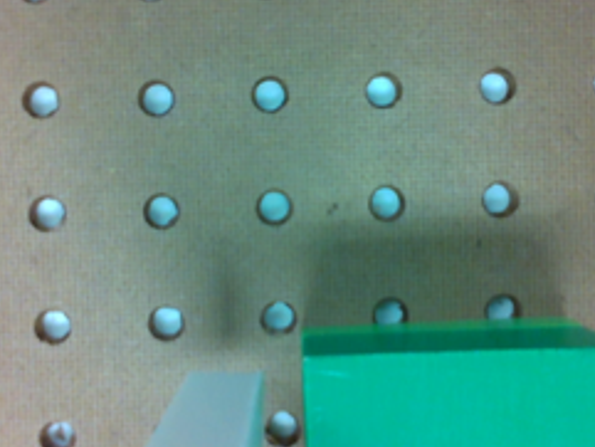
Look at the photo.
more distant: the spot at pixel (374, 307) or the green block located at (462, 411)	The spot at pixel (374, 307).
the spot at pixel (435, 290) depth from viewpoint	6.6 inches.
the spot at pixel (398, 403) depth estimate	5.3 inches.
